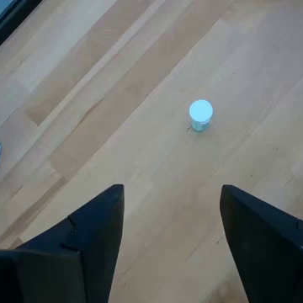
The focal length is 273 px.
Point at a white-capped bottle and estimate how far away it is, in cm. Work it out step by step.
Pixel: (201, 115)
Endpoints: (189, 115), (212, 115)
Size in the image = 212 - 189 = 23 px
Real size ≈ 2.6 cm
Depth = focal length * real size / size in the image = 273 * 2.6 / 23 = 30.9 cm
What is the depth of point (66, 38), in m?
0.42
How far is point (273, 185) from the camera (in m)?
0.35
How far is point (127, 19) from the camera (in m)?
0.41
